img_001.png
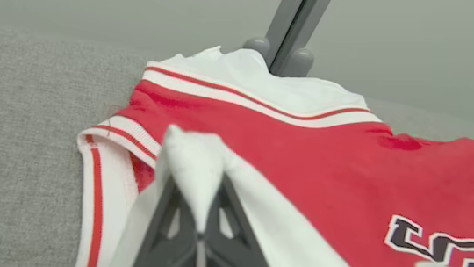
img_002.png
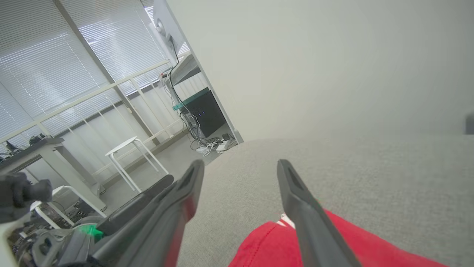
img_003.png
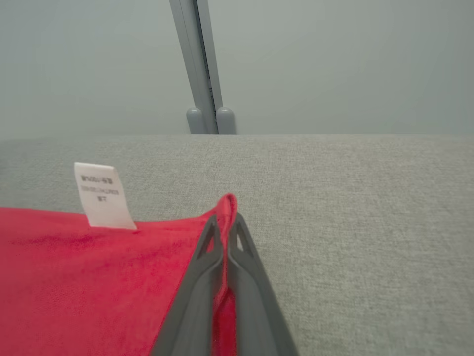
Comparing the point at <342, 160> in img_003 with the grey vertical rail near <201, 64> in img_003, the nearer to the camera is the point at <342, 160> in img_003.
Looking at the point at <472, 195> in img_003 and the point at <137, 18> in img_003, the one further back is the point at <137, 18> in img_003.
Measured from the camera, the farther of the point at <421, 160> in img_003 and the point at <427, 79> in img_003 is the point at <427, 79> in img_003.
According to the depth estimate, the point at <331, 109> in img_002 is 65.5 centimeters from the camera.
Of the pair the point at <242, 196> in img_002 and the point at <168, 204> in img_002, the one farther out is the point at <242, 196> in img_002.
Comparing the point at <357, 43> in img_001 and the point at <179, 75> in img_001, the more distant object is the point at <357, 43> in img_001.
